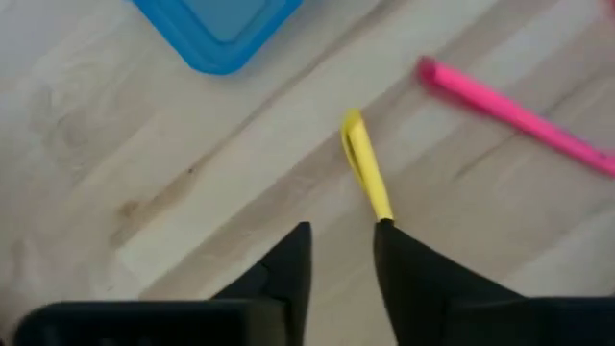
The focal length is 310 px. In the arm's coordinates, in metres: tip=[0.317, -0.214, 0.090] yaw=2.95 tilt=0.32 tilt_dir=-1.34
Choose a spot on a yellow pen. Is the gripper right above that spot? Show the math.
Yellow pen: at (366, 173)
Where the gripper would land: (345, 198)
Gap right in the picture ≈ 0.013 m
Gap up in the picture ≈ 0.017 m
Picture right, in the arm's axes = (cos(yaw), sin(yaw)) = (cos(2.95), sin(2.95)) = (-0.982, 0.190)
Picture up, in the arm's axes = (-sin(yaw), cos(yaw)) = (-0.190, -0.982)
Move = gap right · picture right + gap up · picture up = 0.013 · (-0.982, 0.190) + 0.017 · (-0.190, -0.982) = (-0.016, -0.014) m
New position = tip + move = (0.317, -0.214) + (-0.016, -0.014) = (0.301, -0.228) m
Distance to move = √((-0.016)² + (-0.014)²) = 0.021 m
Lined up (within 0.02 m)? 0.021 ≥ 0.02, so no
